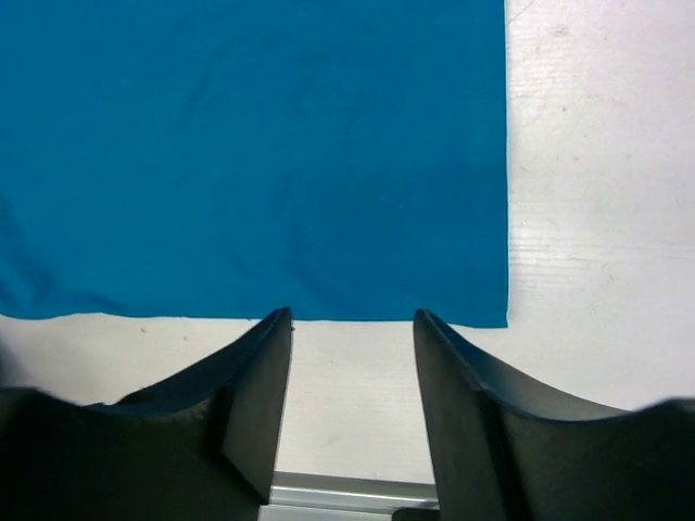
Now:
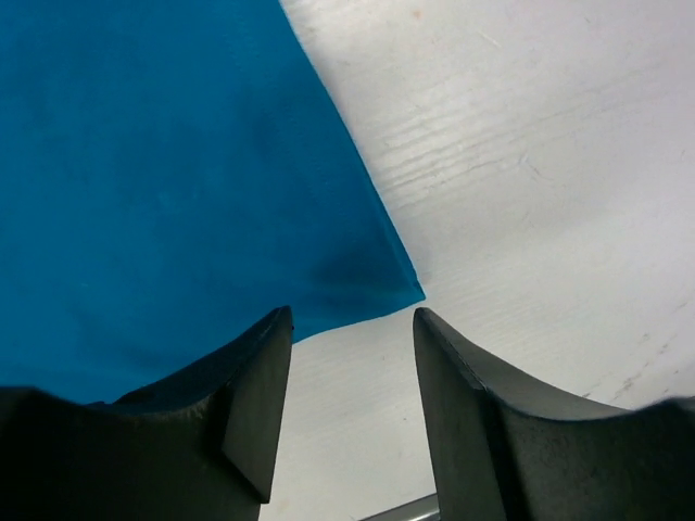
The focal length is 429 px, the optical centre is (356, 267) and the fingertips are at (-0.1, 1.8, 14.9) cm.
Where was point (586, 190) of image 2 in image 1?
[640, 304]
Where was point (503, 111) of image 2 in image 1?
[604, 232]
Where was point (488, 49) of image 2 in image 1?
[609, 194]
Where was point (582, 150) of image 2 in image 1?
[646, 277]
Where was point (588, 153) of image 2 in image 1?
[649, 280]
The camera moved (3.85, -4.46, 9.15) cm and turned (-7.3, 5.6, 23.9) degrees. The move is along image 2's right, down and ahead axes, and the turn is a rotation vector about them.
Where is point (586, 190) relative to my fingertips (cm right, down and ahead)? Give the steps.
Same point in image 1: (640, 304)
Lens distortion: small
With the camera's turn undone = (640, 304) rotated by (7.3, -5.6, -23.9) degrees = (568, 145)
Disparity in y = 145 − 190 = -45 px
Pixels from centre = 145 − 267 = -122 px
Depth = (focal length × move down − pixels from centre × move ahead) / disparity = (429 × (-4.46) − (-122) × 9.15) / (-45) = (-1913.34 − (-1116.3)) / (-45) = -797.04 / (-45) = 17.7 cm
Right of the camera ≈ 9.7 cm
Down from the camera ≈ -3.2 cm
From the fingertips = (right, down, depth) − fingertips = (9.7, -3.2, 17.7) − (-0.1, 1.8, 14.9) = (9.8, -5.0, 2.8) cm
Is that point where the fingertips would close? no
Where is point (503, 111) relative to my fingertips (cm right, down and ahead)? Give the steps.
Same point in image 1: (604, 232)
Lens distortion: small
With the camera's turn undone = (604, 232) rotated by (7.3, -5.6, -23.9) degrees = (514, 92)
Disparity in y = 92 − 111 = -19 px
Pixels from centre = 92 − 267 = -175 px
Depth = (focal length × move down − pixels from centre × move ahead) / disparity = (429 × (-4.46) − (-175) × 9.15) / (-19) = (-1913.34 − (-1601.25)) / (-19) = -312.09 / (-19) = 16.4 cm
Right of the camera = (x − centre x) × depth / focal length = (503 − 356) × 16.4 / 429 = 5.6 cm
Down from the camera = (y − centre y) × depth / focal length = (111 − 267) × 16.4 / 429 = -6.0 cm
From the fingertips = (right, down, depth) − fingertips = (5.6, -6.0, 16.4) − (-0.1, 1.8, 14.9) = (5.7, -7.8, 1.5) cm
Is that point where the fingertips would close? no
